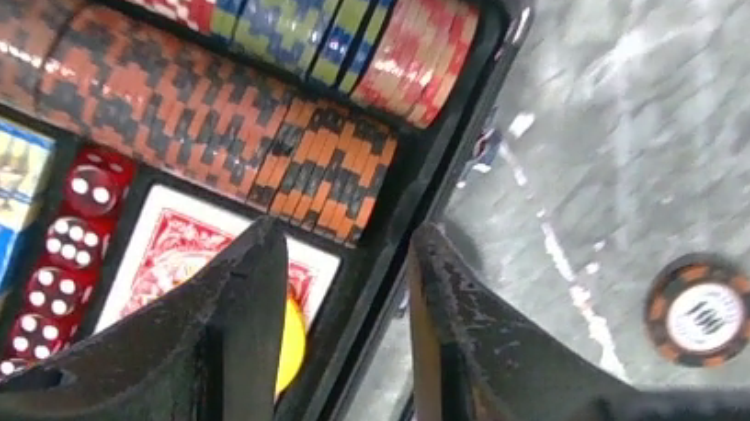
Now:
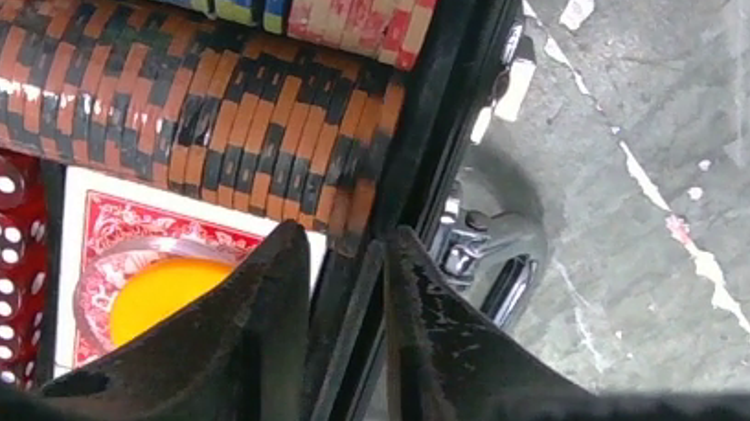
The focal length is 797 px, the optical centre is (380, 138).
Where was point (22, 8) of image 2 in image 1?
[178, 53]
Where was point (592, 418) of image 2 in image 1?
on the gripper
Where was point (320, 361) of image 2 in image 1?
[319, 362]
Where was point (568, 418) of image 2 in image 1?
on the gripper
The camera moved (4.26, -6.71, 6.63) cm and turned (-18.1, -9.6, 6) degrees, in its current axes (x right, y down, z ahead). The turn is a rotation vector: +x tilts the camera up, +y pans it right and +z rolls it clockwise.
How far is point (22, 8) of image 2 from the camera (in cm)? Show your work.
In image 1: (178, 53)
Lens distortion: small
With the camera's turn undone = (178, 53) rotated by (18.1, 9.6, -6) degrees = (284, -196)
Shift in x = 284 - 22 = 262 px
Pixels from centre = 284 - 380 = -96 px
Depth = (focal length · move right - pixels from centre · move ahead) / shift = (797 · 4.26 - (-96) · 6.63) / 262 = (3395.22 - (-636.48)) / 262 = 4031.7 / 262 = 15.4 cm
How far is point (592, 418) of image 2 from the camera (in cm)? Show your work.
In image 1: it moves with the camera, so can't triangulate
Depth by eye ≈ 3.4 cm
